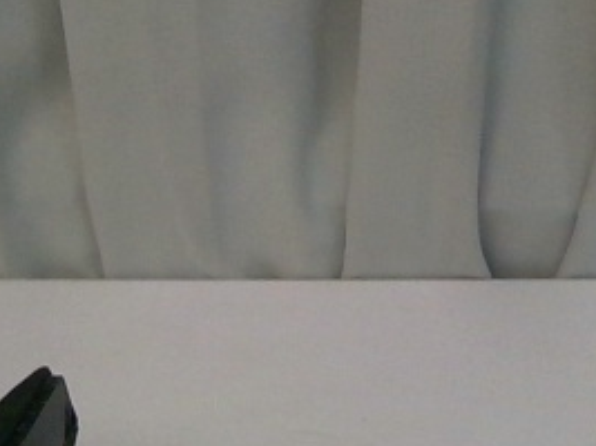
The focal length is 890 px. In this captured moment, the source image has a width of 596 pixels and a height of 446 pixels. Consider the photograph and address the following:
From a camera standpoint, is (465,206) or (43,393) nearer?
(43,393)

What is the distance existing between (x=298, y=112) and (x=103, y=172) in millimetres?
114

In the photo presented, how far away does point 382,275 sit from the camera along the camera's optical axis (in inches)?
21.44

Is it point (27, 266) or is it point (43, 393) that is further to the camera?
point (27, 266)

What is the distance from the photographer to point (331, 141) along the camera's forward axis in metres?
0.48

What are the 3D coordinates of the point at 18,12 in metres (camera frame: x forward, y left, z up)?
(0.447, 0.141, 0.107)

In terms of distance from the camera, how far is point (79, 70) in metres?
0.45

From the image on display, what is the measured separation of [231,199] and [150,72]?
0.10 m

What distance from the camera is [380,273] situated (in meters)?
0.54

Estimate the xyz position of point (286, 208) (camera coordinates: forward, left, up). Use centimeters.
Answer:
(50.9, 0.6, 0.9)

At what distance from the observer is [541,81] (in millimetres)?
455

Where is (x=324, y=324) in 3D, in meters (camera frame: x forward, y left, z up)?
(0.522, -0.016, -0.059)

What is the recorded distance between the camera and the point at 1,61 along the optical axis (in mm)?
462

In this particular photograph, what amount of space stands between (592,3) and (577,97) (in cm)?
5.3

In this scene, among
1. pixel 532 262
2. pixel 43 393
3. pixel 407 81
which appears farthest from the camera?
pixel 532 262

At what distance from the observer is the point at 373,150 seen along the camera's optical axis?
18.54 inches

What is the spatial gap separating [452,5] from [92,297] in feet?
0.92

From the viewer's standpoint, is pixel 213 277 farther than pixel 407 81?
Yes

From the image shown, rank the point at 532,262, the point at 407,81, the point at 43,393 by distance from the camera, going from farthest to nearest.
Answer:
1. the point at 532,262
2. the point at 407,81
3. the point at 43,393

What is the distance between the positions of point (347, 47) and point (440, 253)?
146mm

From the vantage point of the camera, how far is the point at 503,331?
513mm

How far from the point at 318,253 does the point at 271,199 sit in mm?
51

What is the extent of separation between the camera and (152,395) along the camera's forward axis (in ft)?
1.57
